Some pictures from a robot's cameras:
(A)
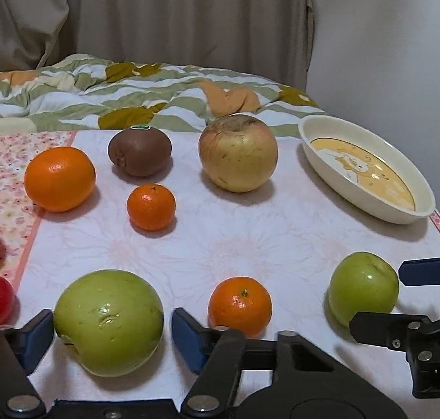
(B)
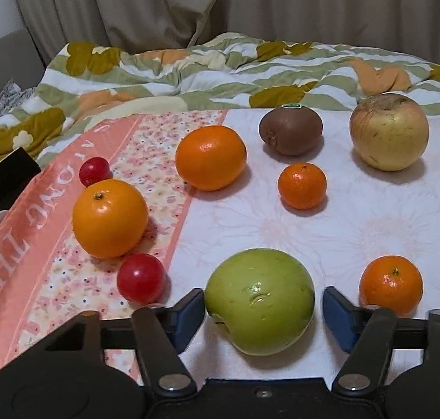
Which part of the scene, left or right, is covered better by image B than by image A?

Left

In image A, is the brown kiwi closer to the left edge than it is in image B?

Yes

